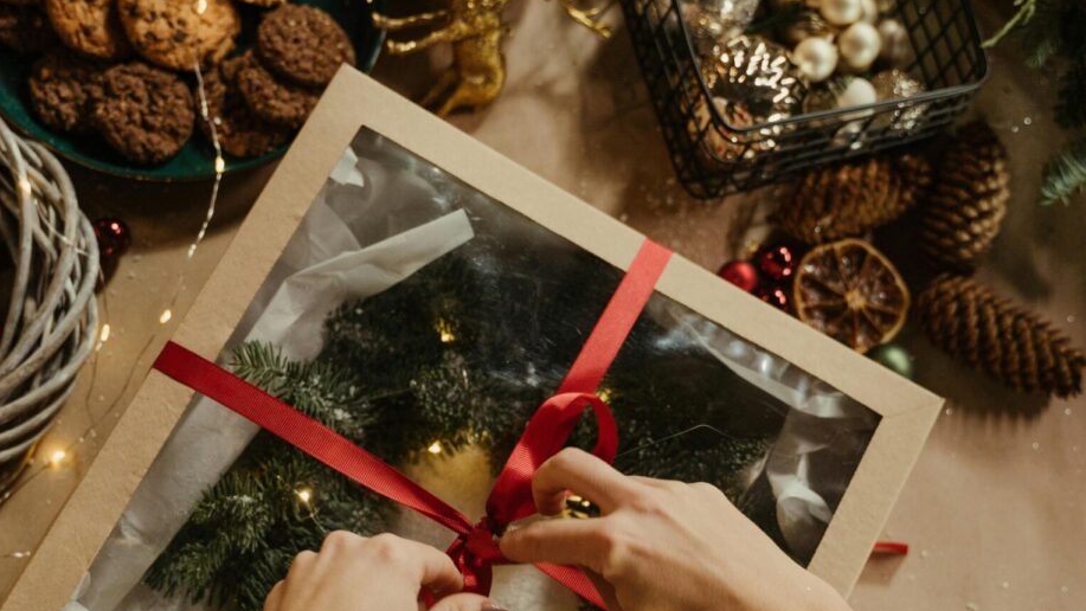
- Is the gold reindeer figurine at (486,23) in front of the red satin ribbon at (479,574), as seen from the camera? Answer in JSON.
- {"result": false}
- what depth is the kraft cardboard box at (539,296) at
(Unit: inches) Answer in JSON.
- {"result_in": 33.1}
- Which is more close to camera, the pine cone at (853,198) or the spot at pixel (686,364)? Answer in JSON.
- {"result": "spot at pixel (686,364)"}
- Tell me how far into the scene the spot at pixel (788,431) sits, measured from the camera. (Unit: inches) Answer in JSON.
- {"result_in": 33.1}
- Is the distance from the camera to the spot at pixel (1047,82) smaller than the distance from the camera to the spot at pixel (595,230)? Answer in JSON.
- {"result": false}
